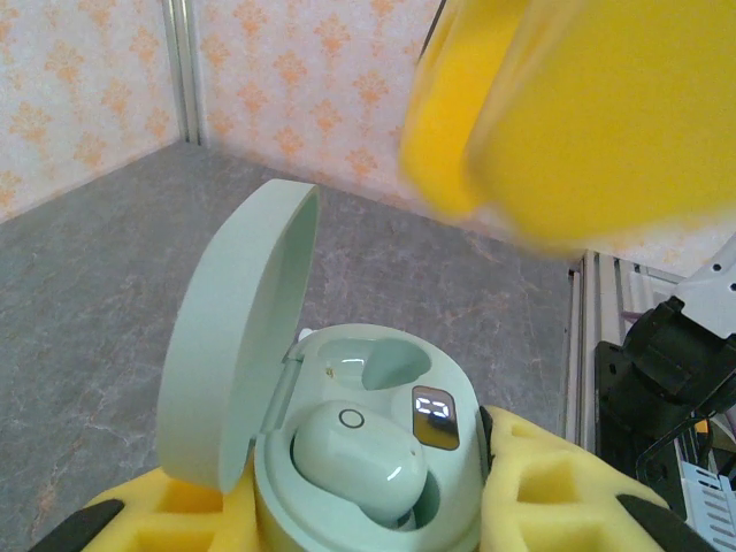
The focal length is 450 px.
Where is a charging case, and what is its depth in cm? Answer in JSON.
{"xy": [363, 367], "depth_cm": 10.2}
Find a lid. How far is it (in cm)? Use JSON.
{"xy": [242, 307], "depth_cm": 5.2}
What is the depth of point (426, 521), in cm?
6.7
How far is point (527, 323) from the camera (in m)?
0.552
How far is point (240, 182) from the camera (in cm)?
73.3
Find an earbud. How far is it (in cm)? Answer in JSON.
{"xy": [351, 451], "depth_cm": 6.6}
